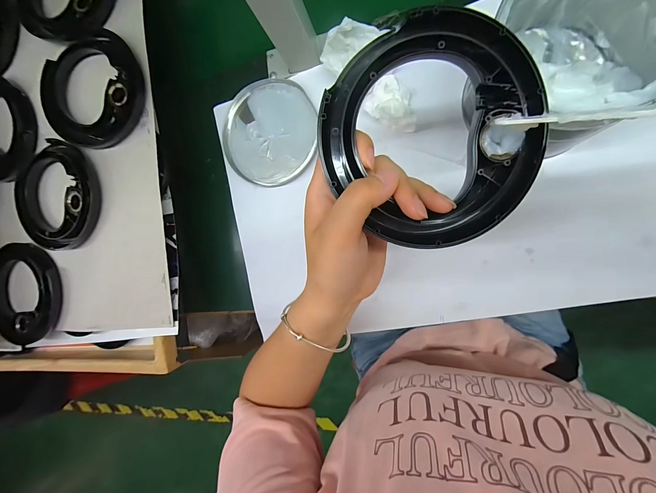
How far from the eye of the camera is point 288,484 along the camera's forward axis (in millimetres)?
207

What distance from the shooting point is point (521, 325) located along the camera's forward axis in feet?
1.306

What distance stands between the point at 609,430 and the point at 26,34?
2.257 feet

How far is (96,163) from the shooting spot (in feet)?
1.101

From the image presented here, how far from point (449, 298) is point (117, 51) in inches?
18.57

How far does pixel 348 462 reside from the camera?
20.0cm

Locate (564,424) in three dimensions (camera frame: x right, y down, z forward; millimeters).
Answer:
(164, 124, 191)

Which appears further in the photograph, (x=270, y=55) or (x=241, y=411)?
(x=270, y=55)

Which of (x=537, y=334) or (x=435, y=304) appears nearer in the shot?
(x=435, y=304)

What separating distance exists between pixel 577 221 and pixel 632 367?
1.050m

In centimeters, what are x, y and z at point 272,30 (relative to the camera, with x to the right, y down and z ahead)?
(-5.5, -21.4, 27.4)

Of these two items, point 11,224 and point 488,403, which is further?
point 11,224

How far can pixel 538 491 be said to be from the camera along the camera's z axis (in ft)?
0.547

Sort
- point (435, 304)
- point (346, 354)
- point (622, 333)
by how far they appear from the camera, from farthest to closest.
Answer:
point (622, 333)
point (346, 354)
point (435, 304)

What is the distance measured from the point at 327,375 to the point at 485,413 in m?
0.393

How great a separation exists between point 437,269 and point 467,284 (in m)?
0.035

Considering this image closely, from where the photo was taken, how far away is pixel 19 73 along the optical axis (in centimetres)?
34.7

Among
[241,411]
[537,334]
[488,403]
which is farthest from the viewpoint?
[537,334]

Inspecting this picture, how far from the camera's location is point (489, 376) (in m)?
0.240

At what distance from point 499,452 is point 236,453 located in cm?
21.3

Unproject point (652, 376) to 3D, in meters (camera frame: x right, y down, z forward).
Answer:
(1.044, 0.418, 0.886)

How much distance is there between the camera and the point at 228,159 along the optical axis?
0.372 meters

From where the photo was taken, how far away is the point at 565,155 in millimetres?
277
